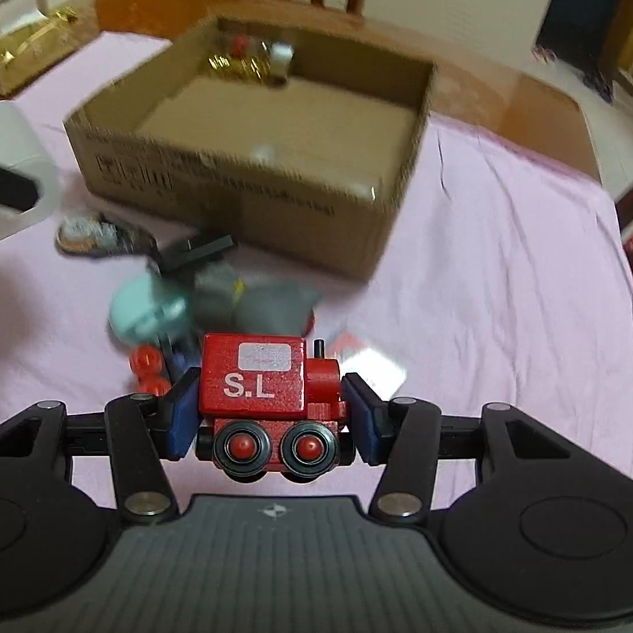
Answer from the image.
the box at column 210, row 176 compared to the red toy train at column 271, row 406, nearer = red toy train
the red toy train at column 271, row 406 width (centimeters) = 4.7
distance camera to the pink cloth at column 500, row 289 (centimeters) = 29.9
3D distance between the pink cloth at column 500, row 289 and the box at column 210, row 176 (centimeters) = 23.0
